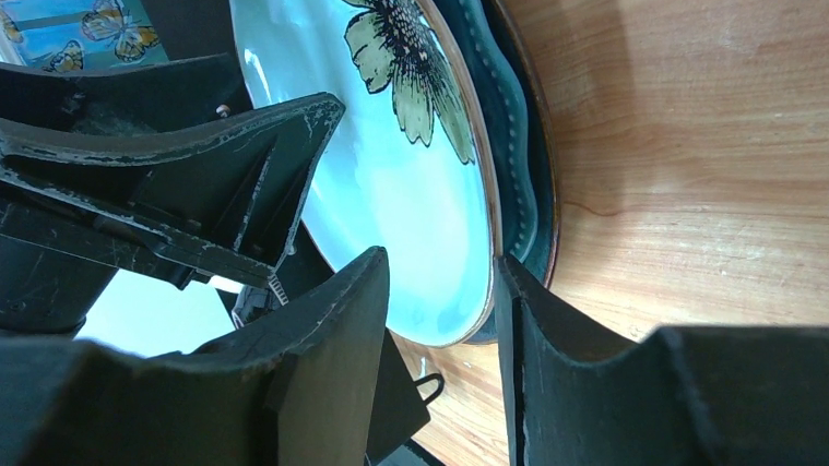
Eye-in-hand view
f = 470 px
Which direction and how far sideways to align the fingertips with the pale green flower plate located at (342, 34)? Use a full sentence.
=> The side offset from the fingertips to the pale green flower plate located at (342, 34) works out to 4.3 cm to the left.
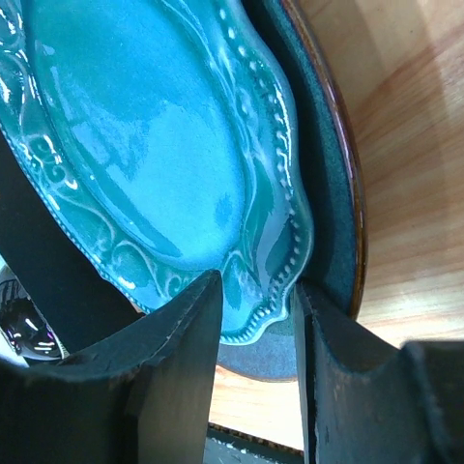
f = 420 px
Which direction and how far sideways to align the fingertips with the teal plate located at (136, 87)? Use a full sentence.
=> The side offset from the fingertips to the teal plate located at (136, 87) works out to 4.8 cm to the left.
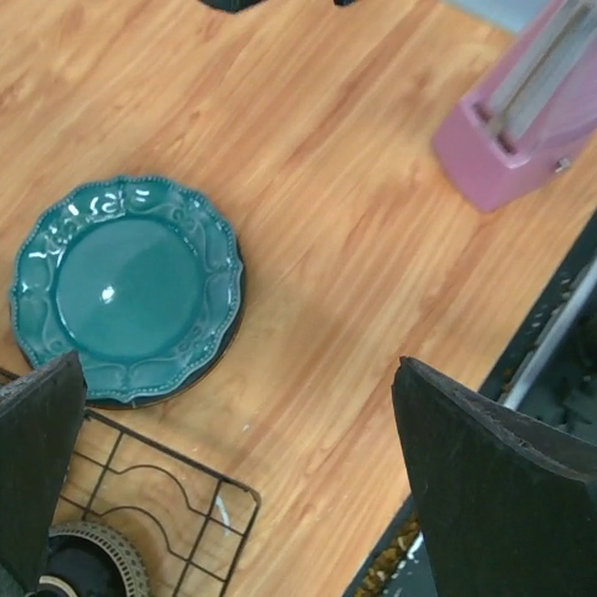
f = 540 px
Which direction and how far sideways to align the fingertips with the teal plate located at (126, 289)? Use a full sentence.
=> The side offset from the fingertips to the teal plate located at (126, 289) works out to 10.4 cm to the left.
